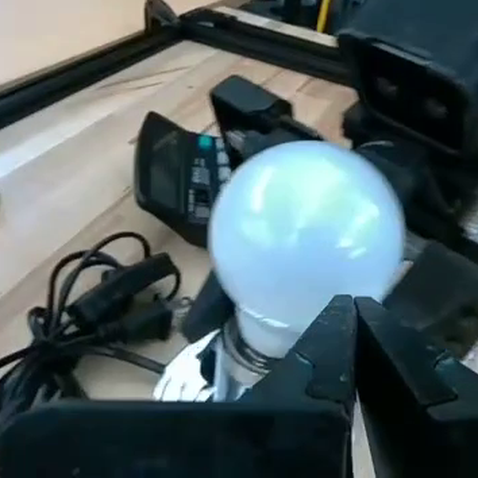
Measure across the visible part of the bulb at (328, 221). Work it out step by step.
Real size: about 5.8 cm
Edges: (221, 283), (390, 186)
Size in pixels = sqrt((390 - 221)^2 + (283 - 186)^2) = 195 px
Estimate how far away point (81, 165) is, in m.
0.343
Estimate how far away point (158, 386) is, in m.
0.202
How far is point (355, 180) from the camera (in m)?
0.125
